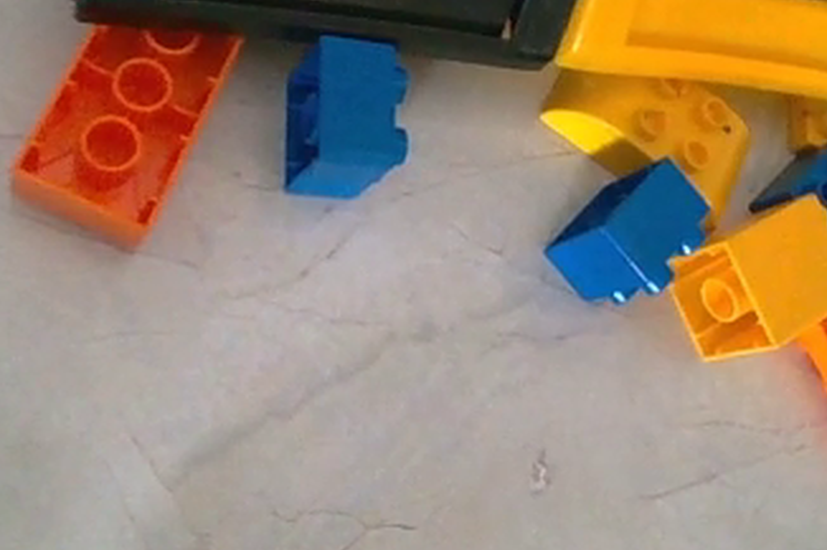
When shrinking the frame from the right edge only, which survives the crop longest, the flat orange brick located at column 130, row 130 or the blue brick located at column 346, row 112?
the flat orange brick
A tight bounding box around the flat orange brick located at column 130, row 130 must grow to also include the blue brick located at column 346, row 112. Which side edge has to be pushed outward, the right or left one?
right
